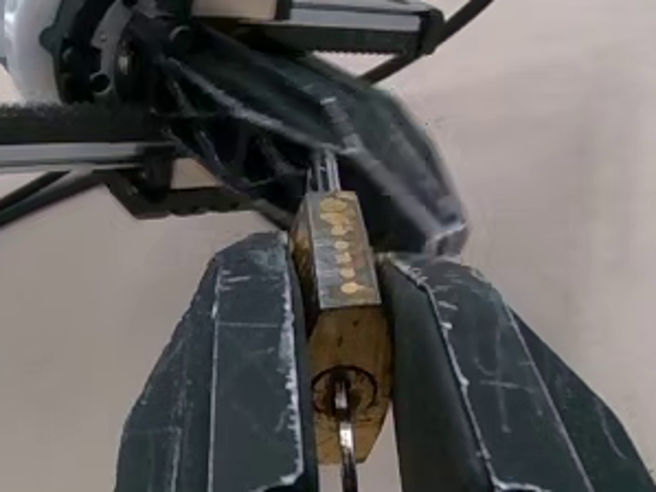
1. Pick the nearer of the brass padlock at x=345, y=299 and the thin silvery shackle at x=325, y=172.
The brass padlock, it seems.
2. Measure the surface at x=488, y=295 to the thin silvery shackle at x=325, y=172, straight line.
approx 5.3 centimeters
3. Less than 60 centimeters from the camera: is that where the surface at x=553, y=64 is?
yes
